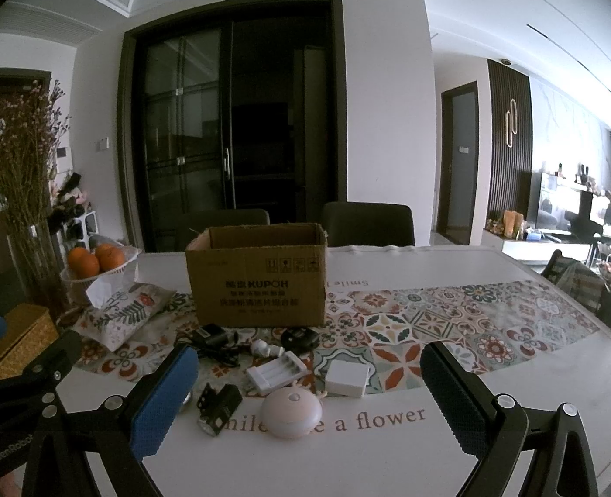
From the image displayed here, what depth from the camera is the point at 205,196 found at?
174.4 centimetres

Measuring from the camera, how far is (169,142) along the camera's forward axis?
1604mm

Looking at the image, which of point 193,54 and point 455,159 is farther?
point 455,159

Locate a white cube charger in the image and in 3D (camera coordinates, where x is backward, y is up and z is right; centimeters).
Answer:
[347,377], at (-31.6, -16.5, 5.4)

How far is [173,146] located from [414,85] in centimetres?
164.5

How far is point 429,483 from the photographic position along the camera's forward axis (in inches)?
6.90

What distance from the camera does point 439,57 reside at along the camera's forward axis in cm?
265.5

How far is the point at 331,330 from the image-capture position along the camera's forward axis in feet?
1.477

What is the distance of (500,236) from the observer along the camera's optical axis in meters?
2.194

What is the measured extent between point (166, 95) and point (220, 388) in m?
1.925

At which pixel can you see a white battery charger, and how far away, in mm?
(277, 373), 346 mm

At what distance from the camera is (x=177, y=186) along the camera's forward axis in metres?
1.713

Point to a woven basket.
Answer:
[12, 346]

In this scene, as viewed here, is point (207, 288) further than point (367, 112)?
No

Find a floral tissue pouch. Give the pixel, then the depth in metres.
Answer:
[123,312], 0.406 metres

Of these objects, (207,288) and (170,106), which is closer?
(207,288)

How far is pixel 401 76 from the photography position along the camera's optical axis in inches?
54.10

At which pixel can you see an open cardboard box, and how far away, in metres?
(259,279), 0.421 metres

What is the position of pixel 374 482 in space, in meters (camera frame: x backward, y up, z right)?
(-0.189, -0.236, 0.070)

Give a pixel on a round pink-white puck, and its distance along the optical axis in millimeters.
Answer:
(290,414), 253 millimeters

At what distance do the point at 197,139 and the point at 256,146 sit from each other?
0.410 metres

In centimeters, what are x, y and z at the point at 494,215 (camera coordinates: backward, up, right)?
(-242.8, 40.1, 207.2)

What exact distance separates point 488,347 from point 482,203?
110.22 inches
